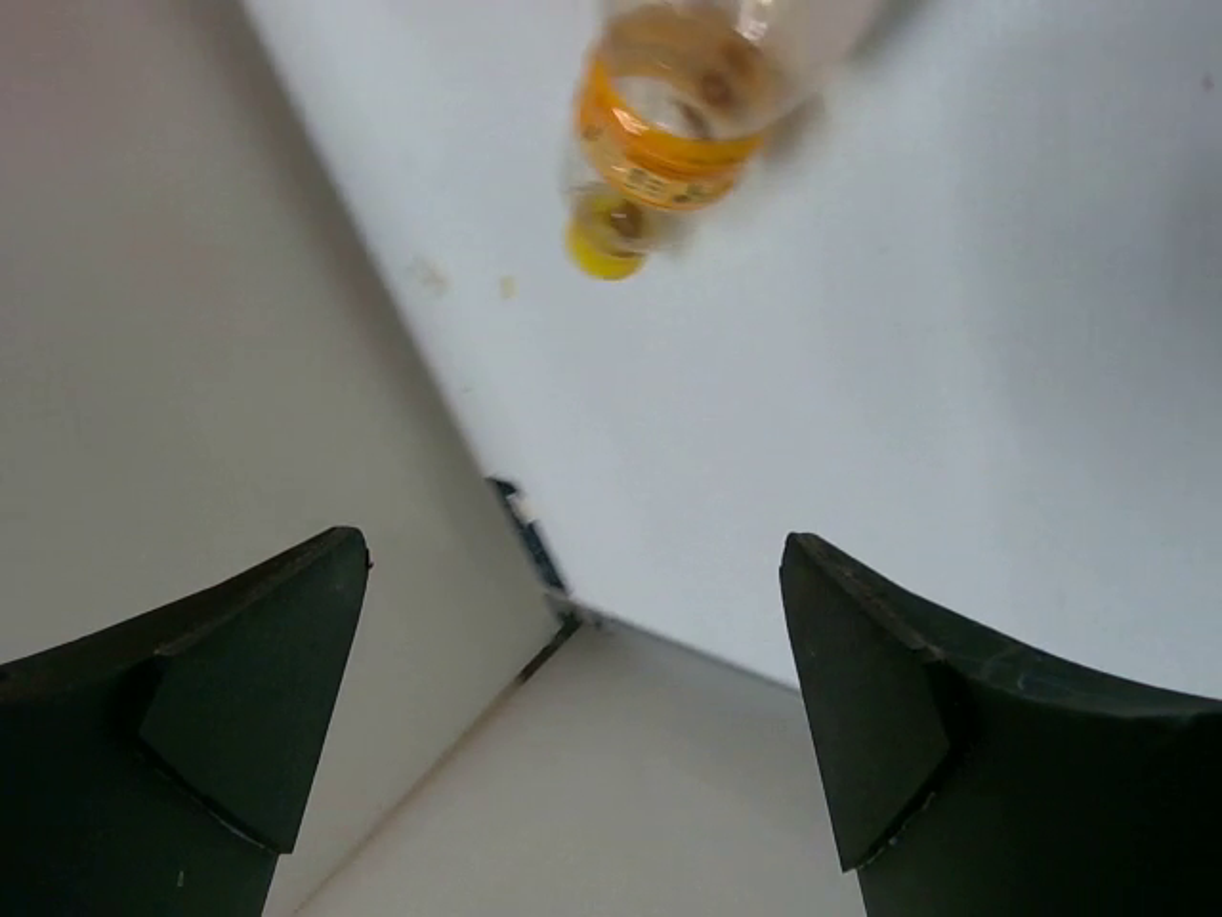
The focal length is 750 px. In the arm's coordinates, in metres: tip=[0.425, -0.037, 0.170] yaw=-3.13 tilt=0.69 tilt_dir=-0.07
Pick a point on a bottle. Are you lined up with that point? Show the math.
Bottle: pixel (684, 86)
Spot straight below the gripper: (906, 228)
Error right in the image: about -0.062 m
Error up in the image: about 0.038 m
Image right, in the arm's axes = (cos(yaw), sin(yaw)) = (cos(-3.13), sin(-3.13)) = (-1.000, -0.012)
Image up, in the arm's axes = (-sin(yaw), cos(yaw)) = (0.012, -1.000)
Move = error right * image right + error up * image up = -0.062 * (-1.000, -0.012) + 0.038 * (0.012, -1.000) = (0.062, -0.037) m
Target = tip + move = (0.425, -0.037) + (0.062, -0.037) = (0.487, -0.074) m
Length of the move = sqrt(0.062^2 + (-0.037)^2) = 0.072 m
Lined up (within 0.02 m)? 0.072 >= 0.02, so no
